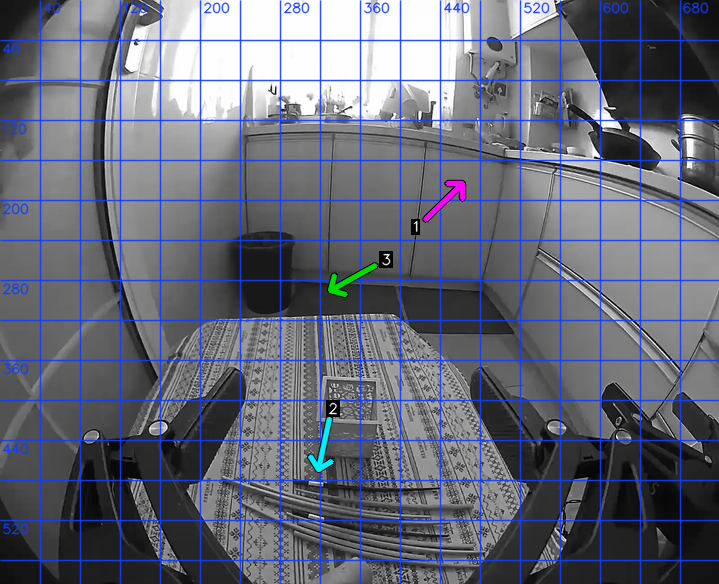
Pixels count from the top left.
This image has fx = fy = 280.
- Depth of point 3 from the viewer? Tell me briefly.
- Along the camera's viewing axis, point 3 is 135.0 cm out.
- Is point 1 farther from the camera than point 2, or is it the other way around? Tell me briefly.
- Between point 1 and point 2, the one lying at greater depth is point 1.
